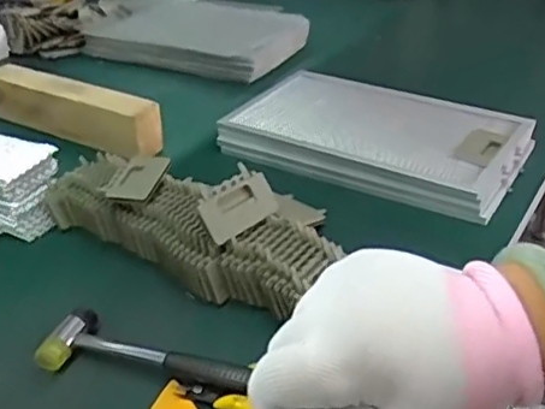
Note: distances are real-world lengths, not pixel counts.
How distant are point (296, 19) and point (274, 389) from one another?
0.95m

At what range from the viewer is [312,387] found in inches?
10.66

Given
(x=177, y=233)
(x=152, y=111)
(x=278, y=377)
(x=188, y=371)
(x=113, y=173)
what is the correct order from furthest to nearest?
(x=152, y=111) > (x=113, y=173) > (x=177, y=233) > (x=188, y=371) > (x=278, y=377)

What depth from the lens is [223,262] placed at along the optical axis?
611mm

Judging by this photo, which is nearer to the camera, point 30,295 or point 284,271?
point 284,271

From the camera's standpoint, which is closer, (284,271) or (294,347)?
(294,347)

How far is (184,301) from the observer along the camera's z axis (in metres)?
0.61

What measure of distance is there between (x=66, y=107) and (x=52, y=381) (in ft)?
1.44

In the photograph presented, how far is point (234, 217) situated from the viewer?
62.8 cm

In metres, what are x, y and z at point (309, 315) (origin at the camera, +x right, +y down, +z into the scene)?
(0.016, 0.048, 0.298)

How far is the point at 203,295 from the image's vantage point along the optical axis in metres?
0.62

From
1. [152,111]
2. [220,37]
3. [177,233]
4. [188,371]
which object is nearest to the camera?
[188,371]

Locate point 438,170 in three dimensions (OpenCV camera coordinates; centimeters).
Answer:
(18.5, -3.8, 77.2)

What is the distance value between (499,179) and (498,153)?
0.03 m

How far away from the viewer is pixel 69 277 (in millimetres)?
664

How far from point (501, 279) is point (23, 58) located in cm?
105.0

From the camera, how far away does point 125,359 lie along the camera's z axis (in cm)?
55.3

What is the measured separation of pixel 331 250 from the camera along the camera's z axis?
2.000ft

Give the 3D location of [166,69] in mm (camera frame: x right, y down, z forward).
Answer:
(-174, -222, 1130)

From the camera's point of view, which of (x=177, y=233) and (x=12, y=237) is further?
(x=12, y=237)

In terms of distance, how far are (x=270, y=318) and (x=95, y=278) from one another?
18.1 centimetres

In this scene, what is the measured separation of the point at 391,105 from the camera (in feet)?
2.99

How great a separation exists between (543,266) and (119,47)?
0.96m
